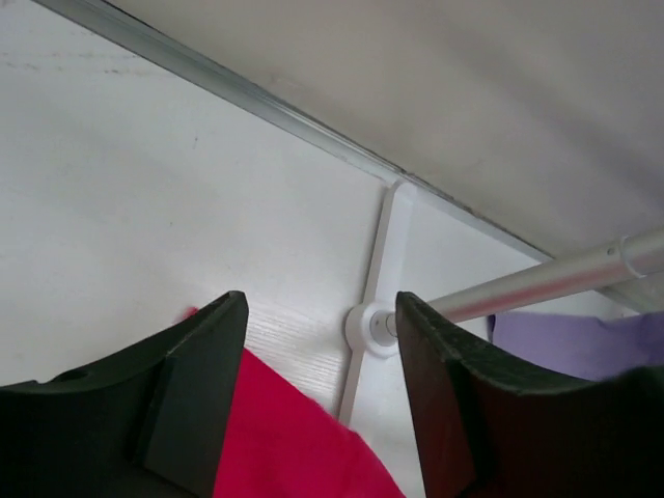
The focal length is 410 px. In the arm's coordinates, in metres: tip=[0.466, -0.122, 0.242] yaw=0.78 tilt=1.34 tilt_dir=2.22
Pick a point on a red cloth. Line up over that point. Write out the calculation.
Red cloth: pixel (286, 450)
Where the gripper would land: (200, 374)
Gap right in the picture ~ 0.076 m
Gap up in the picture ~ -0.058 m
Picture right, in the arm's axes = (cos(yaw), sin(yaw)) = (cos(0.78), sin(0.78)) = (0.711, 0.703)
Picture up, in the arm's axes = (-sin(yaw), cos(yaw)) = (-0.703, 0.711)
Move = gap right * picture right + gap up * picture up = 0.076 * (0.711, 0.703) + (-0.058) * (-0.703, 0.711) = (0.095, 0.012) m
Goal = tip + move = (0.466, -0.122) + (0.095, 0.012) = (0.561, -0.110) m
Length of the move = sqrt(0.095**2 + 0.012**2) = 0.096 m
Lined up already (within 0.02 m)? 0.096 >= 0.02, so no
